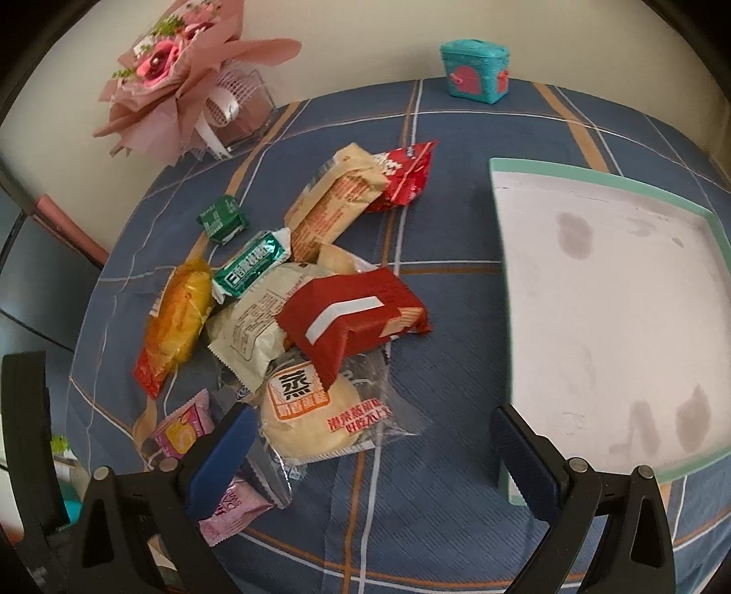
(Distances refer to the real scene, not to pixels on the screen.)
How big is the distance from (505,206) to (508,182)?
2.4 cm

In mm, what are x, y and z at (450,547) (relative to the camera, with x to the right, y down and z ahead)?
(45, 126, 114)

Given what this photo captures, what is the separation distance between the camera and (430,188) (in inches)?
8.48

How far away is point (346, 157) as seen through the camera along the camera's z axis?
17.4 cm

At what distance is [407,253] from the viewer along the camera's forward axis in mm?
197

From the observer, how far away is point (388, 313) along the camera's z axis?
0.471 feet

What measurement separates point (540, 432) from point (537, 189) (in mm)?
186

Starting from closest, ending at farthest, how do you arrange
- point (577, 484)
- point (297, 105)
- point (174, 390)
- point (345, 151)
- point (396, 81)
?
point (577, 484) < point (345, 151) < point (174, 390) < point (396, 81) < point (297, 105)

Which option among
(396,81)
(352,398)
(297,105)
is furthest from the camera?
(297,105)

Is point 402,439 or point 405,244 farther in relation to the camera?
point 405,244

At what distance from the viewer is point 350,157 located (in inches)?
6.85

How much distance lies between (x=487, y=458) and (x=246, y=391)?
0.462ft

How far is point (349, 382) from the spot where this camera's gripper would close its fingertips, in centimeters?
1.6

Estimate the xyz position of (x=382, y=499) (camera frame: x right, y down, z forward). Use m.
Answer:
(0.007, 0.101, 0.137)

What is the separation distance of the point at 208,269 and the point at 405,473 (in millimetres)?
206

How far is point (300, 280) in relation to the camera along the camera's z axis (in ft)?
0.56

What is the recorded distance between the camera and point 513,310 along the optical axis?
0.522ft

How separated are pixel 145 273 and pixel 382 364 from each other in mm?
363

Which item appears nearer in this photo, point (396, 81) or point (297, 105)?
point (396, 81)

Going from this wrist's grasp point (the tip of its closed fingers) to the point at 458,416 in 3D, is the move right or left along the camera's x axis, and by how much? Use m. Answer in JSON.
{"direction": "right", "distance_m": 0.049}

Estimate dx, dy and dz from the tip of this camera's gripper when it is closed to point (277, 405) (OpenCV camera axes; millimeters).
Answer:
(-48, 5, 0)

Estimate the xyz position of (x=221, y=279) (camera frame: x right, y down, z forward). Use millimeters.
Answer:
(-110, -31, 184)

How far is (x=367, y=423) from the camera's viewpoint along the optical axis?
0.416 ft

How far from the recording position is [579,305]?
14.7cm

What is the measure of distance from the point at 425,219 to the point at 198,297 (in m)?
0.19

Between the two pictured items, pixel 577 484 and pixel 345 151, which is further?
pixel 345 151

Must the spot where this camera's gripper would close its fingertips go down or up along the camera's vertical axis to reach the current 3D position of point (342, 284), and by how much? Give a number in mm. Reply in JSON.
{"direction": "up", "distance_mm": 56}
